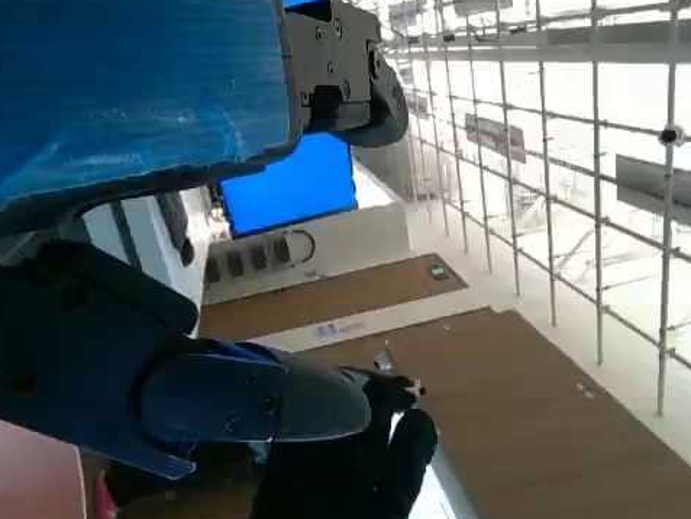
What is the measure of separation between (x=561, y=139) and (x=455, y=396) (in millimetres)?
1903

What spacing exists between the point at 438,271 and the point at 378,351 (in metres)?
1.280

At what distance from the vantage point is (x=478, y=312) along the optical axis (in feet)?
13.361

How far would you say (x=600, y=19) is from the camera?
3.240m

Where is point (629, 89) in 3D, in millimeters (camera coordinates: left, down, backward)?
(-1565, -942, -3251)

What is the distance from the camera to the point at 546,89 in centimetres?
394.5

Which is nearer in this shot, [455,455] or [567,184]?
[455,455]

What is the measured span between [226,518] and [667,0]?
126.55 inches

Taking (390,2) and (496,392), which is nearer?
(496,392)

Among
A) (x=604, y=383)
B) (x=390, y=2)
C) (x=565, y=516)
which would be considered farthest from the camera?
(x=390, y=2)

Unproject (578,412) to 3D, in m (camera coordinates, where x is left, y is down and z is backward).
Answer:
(-1.207, 0.795, -3.033)

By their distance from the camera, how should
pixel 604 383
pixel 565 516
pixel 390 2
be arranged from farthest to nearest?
pixel 390 2
pixel 604 383
pixel 565 516

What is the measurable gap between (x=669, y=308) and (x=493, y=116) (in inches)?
77.02

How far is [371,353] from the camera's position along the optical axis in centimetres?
380.6

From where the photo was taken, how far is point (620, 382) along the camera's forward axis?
336.6cm

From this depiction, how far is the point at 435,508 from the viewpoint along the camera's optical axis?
268.5 centimetres

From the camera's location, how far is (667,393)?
326.8 centimetres

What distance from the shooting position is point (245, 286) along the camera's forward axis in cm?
503.8

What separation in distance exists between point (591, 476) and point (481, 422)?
0.576m

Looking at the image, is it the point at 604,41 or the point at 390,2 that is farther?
the point at 390,2

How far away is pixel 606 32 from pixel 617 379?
6.424 ft

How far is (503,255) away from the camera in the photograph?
481.7 cm

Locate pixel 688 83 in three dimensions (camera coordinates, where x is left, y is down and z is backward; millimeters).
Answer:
(-1669, -859, -2885)
